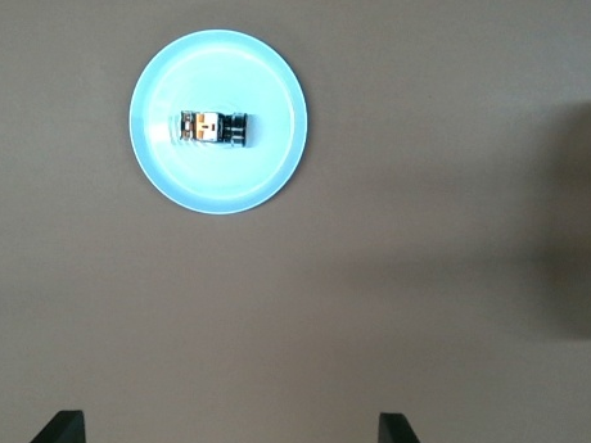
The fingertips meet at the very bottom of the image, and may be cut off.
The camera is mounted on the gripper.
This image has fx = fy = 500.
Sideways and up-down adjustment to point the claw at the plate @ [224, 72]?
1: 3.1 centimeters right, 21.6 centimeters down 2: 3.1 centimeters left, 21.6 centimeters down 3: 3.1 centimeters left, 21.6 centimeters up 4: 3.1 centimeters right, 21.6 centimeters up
3
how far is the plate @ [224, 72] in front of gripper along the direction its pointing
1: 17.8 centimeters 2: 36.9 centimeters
2
